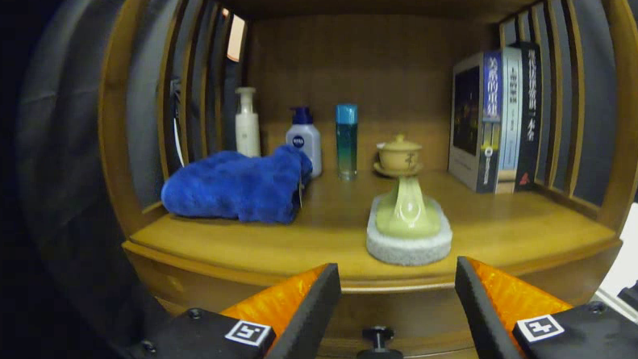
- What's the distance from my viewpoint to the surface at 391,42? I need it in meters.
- The surface at 391,42 sits about 0.452 meters away.
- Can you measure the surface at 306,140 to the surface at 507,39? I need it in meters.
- Around 0.476 meters.
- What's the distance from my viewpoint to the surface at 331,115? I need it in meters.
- Estimated at 0.524 meters.
